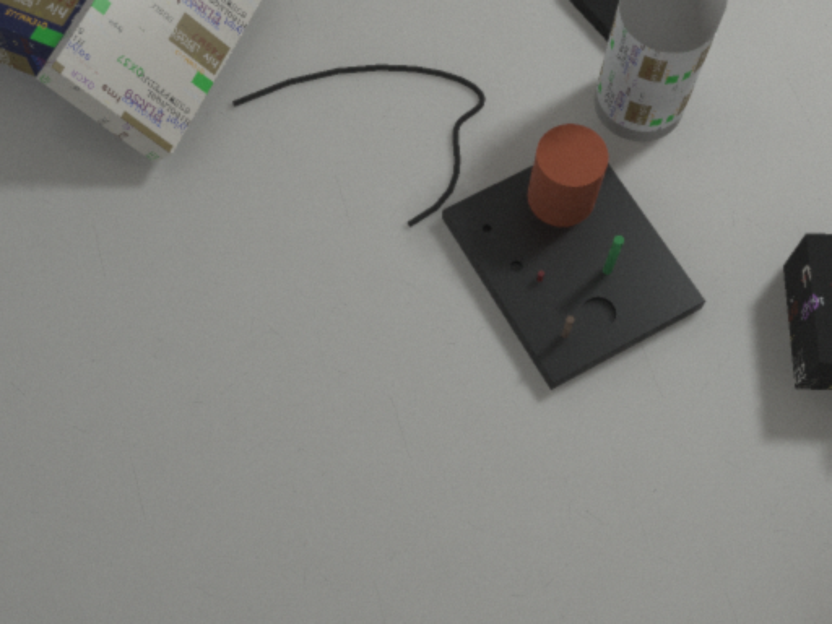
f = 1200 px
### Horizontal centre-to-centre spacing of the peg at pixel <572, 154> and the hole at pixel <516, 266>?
roughly 6.5 centimeters

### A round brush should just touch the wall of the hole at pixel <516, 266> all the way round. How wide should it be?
roughly 0.9 centimeters

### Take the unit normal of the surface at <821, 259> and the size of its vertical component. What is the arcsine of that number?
roughly 90 deg

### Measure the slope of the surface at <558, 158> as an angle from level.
roughly 0 deg

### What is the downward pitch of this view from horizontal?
roughly 67 deg

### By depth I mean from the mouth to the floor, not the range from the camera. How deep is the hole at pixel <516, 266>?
roughly 0.5 centimeters

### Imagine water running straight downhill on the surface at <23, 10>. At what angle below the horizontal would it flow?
roughly 0 deg

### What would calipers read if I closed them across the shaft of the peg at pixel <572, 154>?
roughly 4.9 centimeters

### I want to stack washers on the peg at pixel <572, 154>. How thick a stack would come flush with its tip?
roughly 5.9 centimeters

